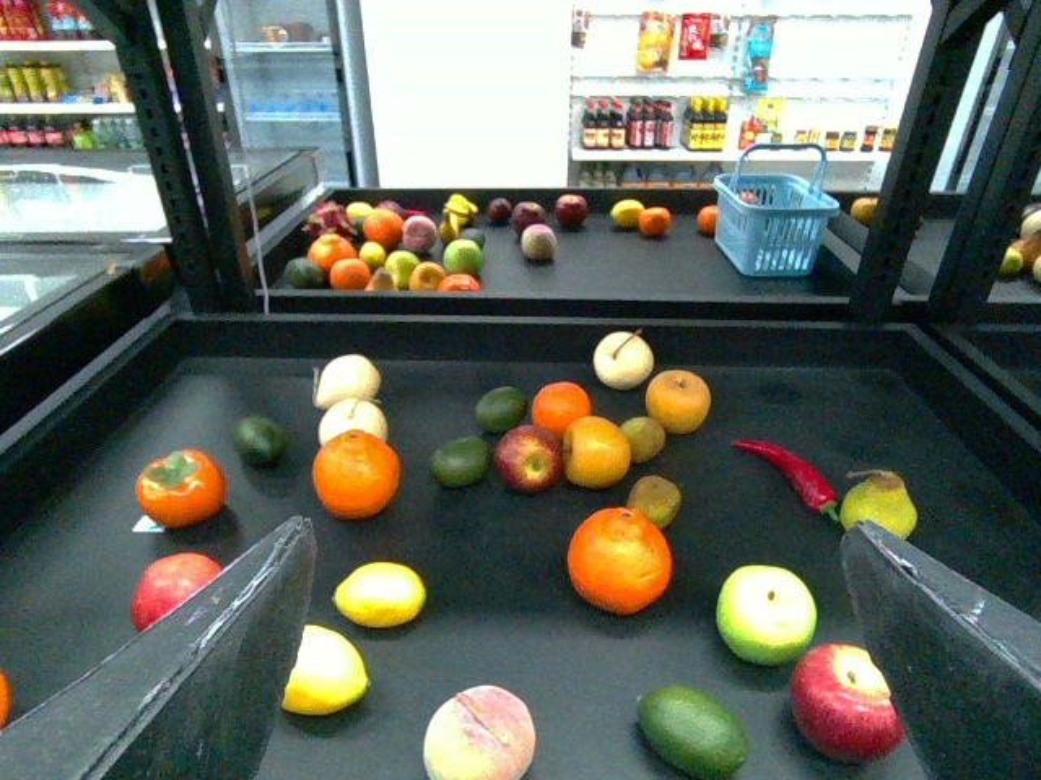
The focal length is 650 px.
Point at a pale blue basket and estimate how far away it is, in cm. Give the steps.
Pixel: (771, 236)
Opposite edges: (717, 212), (837, 208)
Span in pixels = √((837 − 717)² + (212 − 208)²) = 120 px
Physical span ≈ 25.8 cm
Depth = focal length × physical span / span in pixels = 650 × 25.8 / 120 = 139.8 cm
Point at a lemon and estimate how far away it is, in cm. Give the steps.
Pixel: (381, 593)
Opposite edges: (334, 594), (425, 594)
Span in pixels = 425 − 334 = 91 px
Physical span ≈ 8.3 cm
Depth = focal length × physical span / span in pixels = 650 × 8.3 / 91 = 59.3 cm
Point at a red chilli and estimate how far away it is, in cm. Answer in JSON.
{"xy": [810, 486], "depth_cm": 73.0}
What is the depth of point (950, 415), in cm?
86.4
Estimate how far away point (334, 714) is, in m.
0.525
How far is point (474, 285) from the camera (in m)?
1.207
